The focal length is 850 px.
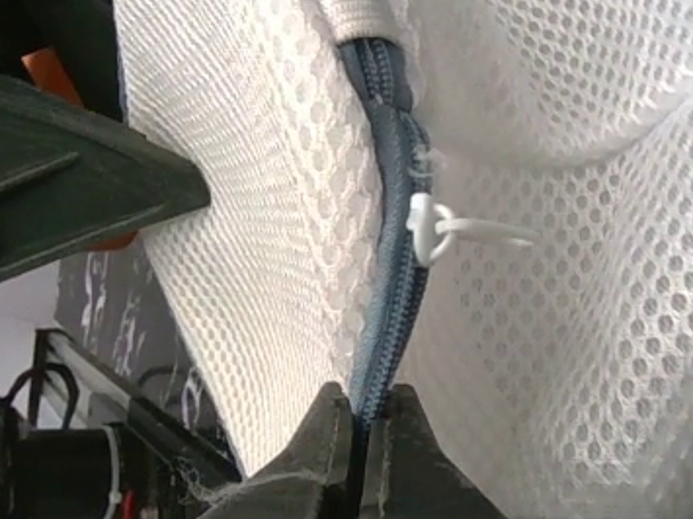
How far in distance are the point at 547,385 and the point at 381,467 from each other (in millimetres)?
55

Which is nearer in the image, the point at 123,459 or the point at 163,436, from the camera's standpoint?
the point at 163,436

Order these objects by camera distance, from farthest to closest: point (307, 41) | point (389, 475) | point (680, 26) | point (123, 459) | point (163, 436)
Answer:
point (123, 459) > point (163, 436) > point (680, 26) > point (307, 41) > point (389, 475)

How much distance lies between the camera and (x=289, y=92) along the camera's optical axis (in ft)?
0.423

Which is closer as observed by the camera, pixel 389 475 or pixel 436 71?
pixel 389 475

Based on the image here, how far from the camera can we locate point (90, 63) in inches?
10.95

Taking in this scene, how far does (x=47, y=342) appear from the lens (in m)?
0.808

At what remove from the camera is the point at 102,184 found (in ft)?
0.726

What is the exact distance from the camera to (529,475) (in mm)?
147

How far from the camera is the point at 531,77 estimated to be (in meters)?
0.153

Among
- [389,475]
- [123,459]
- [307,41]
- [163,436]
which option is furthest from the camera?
[123,459]

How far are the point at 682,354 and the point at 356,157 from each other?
0.211 feet

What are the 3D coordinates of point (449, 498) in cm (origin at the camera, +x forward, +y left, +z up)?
(8.8, -1.1, -2.5)

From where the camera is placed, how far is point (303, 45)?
0.126 meters

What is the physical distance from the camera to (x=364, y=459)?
0.350ft

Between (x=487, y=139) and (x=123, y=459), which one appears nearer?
(x=487, y=139)

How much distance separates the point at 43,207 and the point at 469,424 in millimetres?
140

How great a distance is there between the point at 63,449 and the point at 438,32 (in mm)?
453

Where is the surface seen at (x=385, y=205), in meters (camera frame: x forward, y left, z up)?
(0.121, -0.006, 0.008)

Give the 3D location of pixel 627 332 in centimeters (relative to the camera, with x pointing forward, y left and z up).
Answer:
(14.1, -4.8, -1.3)

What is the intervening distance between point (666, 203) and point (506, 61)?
0.125 feet

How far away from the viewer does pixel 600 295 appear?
0.144 m
